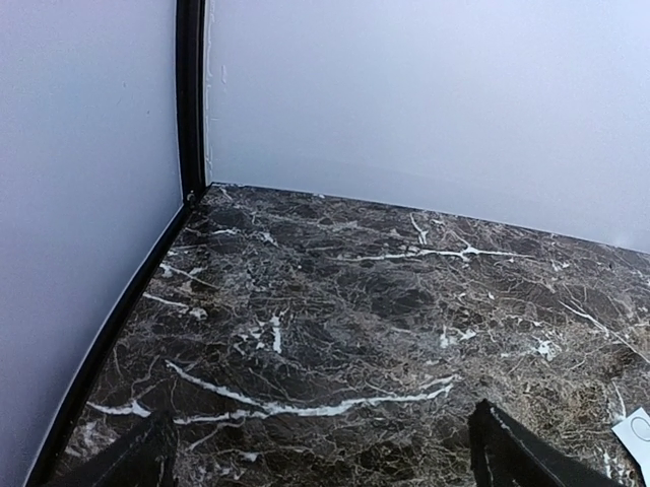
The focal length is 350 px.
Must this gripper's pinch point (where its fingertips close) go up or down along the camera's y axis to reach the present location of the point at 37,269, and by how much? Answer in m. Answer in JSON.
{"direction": "up", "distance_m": 0.037}

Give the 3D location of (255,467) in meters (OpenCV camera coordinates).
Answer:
(-0.039, 0.141, 0.189)

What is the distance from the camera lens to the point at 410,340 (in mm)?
290

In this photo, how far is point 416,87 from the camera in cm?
41.7

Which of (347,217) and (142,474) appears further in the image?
(347,217)

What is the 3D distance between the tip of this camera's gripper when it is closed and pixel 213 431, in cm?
15.1

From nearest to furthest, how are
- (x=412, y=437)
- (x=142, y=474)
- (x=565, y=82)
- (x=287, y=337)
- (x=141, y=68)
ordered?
(x=142, y=474) < (x=412, y=437) < (x=287, y=337) < (x=141, y=68) < (x=565, y=82)

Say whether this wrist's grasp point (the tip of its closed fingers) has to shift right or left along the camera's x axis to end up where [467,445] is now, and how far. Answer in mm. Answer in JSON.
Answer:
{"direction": "right", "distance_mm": 108}

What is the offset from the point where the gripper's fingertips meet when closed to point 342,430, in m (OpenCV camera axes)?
(0.016, 0.074, 0.125)

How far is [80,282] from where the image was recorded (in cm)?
24.5

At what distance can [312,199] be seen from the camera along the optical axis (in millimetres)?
470

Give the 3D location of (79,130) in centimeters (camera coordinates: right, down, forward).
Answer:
(-19.5, -9.4, 23.1)

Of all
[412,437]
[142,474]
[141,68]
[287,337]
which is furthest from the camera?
[141,68]

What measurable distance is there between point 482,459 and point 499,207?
502mm

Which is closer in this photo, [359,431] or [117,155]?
[359,431]

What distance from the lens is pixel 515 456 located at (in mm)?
64

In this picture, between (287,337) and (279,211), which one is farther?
(279,211)

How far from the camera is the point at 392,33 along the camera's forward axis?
38.0 centimetres

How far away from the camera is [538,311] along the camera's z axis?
33.1 centimetres

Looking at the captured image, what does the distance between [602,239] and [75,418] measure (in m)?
0.806

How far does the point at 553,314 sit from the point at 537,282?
5.6cm

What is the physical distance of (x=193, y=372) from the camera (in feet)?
0.789

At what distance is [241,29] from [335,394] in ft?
1.420

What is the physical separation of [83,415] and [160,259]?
0.608ft

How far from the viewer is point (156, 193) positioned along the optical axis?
395mm

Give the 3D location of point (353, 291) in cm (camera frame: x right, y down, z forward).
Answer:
(3.7, 4.5, 33.4)

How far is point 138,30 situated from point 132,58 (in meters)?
0.033
